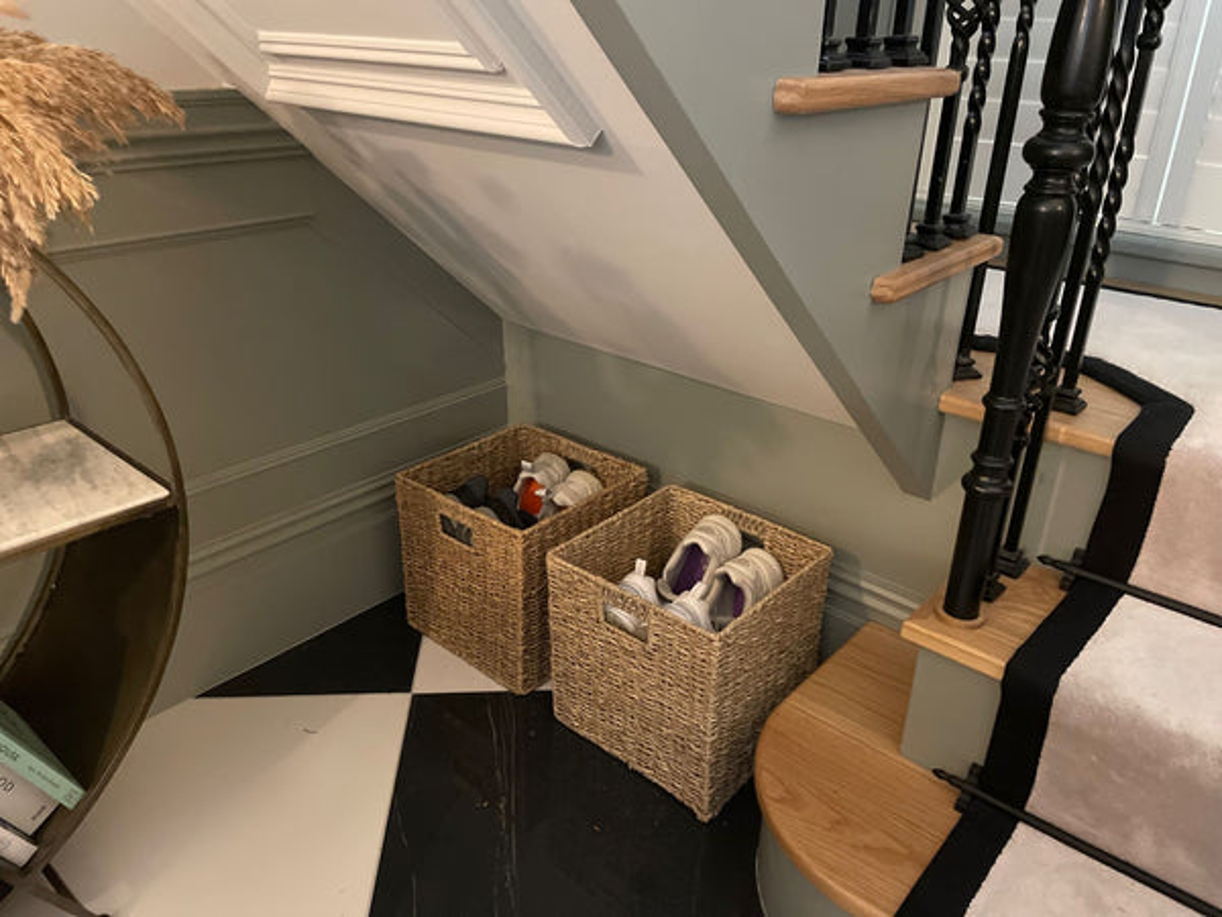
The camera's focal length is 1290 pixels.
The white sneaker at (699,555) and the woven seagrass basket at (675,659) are 0.21 m apart.
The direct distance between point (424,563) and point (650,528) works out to 0.33 m.
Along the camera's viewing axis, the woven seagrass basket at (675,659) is 1.52 m out.
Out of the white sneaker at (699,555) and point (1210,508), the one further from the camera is the white sneaker at (699,555).
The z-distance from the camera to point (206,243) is 1.62 m.
